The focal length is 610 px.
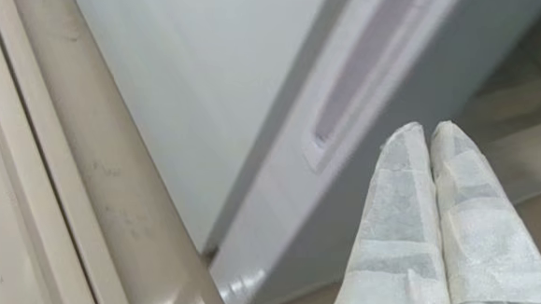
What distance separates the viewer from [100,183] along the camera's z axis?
456 mm

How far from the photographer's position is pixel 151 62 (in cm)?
43.4

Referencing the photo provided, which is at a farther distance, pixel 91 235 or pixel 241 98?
pixel 91 235

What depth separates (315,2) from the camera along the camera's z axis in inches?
10.18

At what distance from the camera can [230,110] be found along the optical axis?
347 mm

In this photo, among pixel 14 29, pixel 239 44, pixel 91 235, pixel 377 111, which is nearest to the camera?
pixel 377 111

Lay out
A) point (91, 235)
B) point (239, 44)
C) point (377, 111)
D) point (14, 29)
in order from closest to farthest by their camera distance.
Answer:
1. point (377, 111)
2. point (239, 44)
3. point (91, 235)
4. point (14, 29)

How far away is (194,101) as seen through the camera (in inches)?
15.16

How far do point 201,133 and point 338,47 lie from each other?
151 millimetres

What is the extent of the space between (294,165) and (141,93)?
194 mm

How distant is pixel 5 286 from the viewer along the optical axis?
38.9 centimetres

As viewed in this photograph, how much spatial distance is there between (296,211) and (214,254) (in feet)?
0.457

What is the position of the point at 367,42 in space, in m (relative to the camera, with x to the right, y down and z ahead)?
(0.039, -0.044, 0.242)

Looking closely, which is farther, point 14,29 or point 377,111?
point 14,29

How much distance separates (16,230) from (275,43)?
222 mm

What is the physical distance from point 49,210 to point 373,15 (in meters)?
0.260

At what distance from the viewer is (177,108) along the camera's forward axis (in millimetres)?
411

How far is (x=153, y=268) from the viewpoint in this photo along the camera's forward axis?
1.397 feet

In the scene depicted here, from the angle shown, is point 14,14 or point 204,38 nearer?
point 204,38

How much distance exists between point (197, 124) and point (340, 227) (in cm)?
11.3

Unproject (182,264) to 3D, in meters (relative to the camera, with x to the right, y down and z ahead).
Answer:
(-0.058, 0.078, 0.433)

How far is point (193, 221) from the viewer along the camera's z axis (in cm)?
43.0

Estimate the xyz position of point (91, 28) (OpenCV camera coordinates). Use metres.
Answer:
(-0.143, -0.101, 0.537)
